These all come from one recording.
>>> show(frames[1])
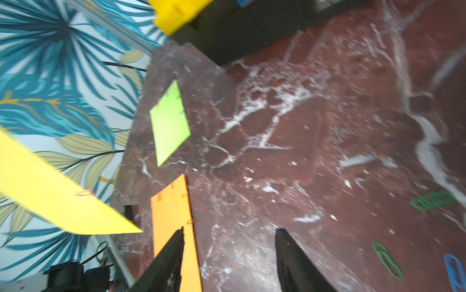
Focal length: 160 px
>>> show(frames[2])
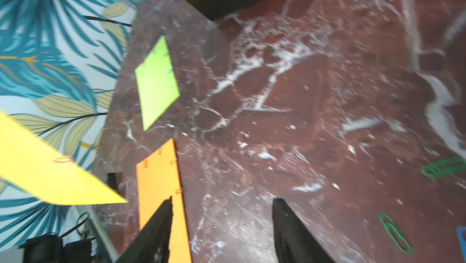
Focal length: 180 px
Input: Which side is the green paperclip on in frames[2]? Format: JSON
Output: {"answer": "right"}
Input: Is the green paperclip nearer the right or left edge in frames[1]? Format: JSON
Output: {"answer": "right"}
